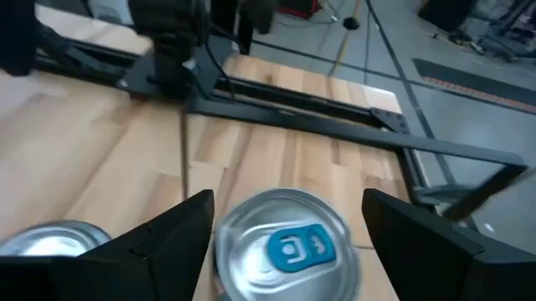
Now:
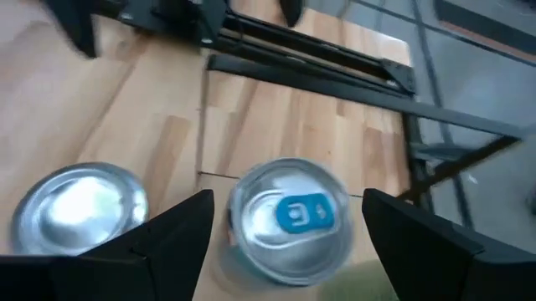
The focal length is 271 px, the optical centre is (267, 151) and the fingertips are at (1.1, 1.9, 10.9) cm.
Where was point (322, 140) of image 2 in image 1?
[320, 192]
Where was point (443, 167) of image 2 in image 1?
[452, 212]
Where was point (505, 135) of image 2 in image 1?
[507, 164]
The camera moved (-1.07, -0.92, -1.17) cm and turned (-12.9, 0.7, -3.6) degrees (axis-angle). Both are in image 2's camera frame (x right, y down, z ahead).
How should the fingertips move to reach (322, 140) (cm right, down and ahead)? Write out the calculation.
Match in image 1: (320, 192)
Lens distortion: small
With the camera's turn undone = (320, 192) rotated by (12.9, -0.7, 3.6) degrees = (315, 134)
Parallax in x = 315 − 322 = -7 px, too small to triangulate
Depth by eye ≈ 35.4 cm
Right of the camera = (x − centre x) × depth ÷ focal length = (322 − 267) × 35.4 ÷ 271 = 7.2 cm
Down from the camera = (y − centre y) × depth ÷ focal length = (140 − 151) × 35.4 ÷ 271 = -1.4 cm
Offset = (right, down, depth) − fingertips = (7.2, -1.4, 35.4) − (1.1, 1.9, 10.9) = (6.1, -3.3, 24.5) cm
Between the fingers? no
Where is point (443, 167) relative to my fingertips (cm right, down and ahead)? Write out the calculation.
Match in image 1: (452, 212)
Lens distortion: small
With the camera's turn undone = (452, 212) rotated by (12.9, -0.7, 3.6) degrees = (440, 161)
Parallax in y = 161 − 167 = -6 px, too small to triangulate
Depth by eye ≈ 26.0 cm
Right of the camera ≈ 17.1 cm
Down from the camera ≈ 1.6 cm
Offset = (right, down, depth) − fingertips = (17.1, 1.6, 26.0) − (1.1, 1.9, 10.9) = (16.0, -0.3, 15.1) cm
Between the fingers? no
